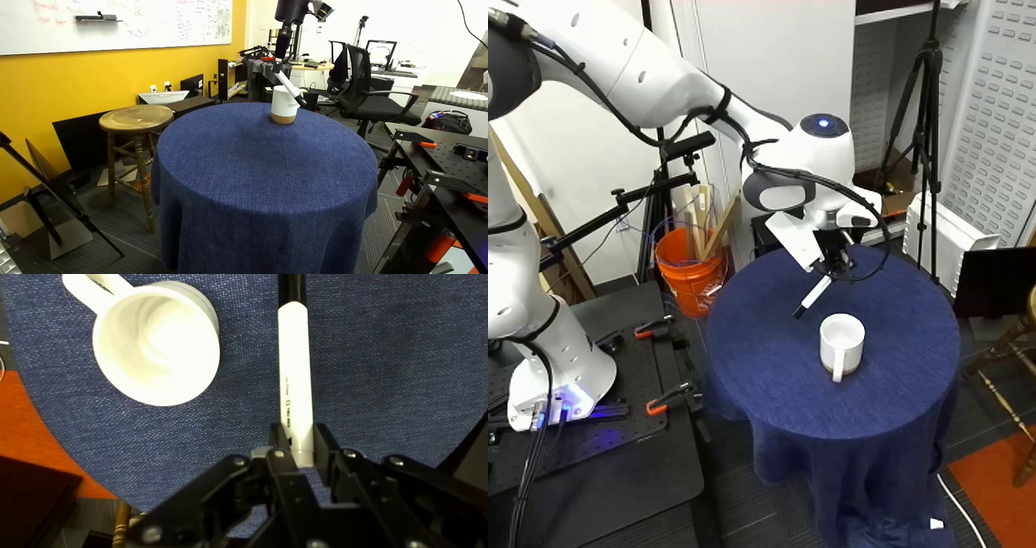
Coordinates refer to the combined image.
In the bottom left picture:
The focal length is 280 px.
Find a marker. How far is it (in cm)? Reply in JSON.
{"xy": [294, 361], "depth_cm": 17.6}
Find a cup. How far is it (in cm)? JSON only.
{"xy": [155, 343], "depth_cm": 29.4}
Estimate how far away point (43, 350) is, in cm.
30.2
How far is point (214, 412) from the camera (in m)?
0.360
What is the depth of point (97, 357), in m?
0.202
